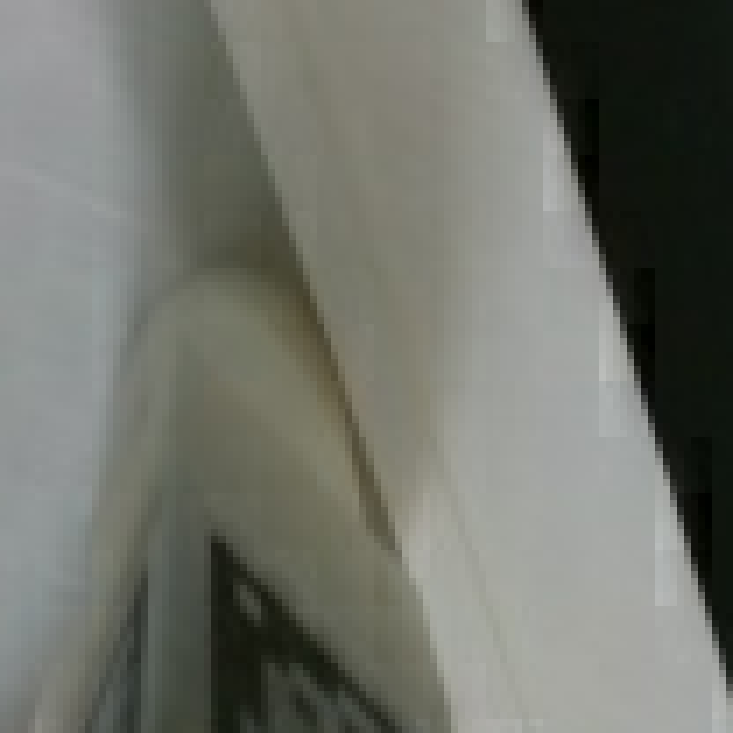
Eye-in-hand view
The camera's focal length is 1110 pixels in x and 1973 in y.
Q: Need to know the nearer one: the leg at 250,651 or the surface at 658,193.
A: The leg at 250,651
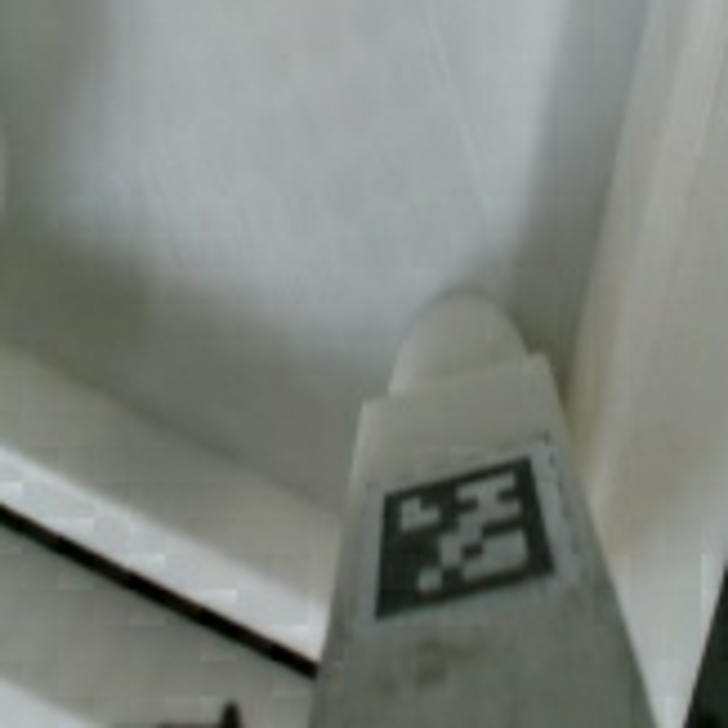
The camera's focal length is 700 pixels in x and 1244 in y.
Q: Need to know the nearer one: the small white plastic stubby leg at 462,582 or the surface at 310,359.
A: The small white plastic stubby leg at 462,582
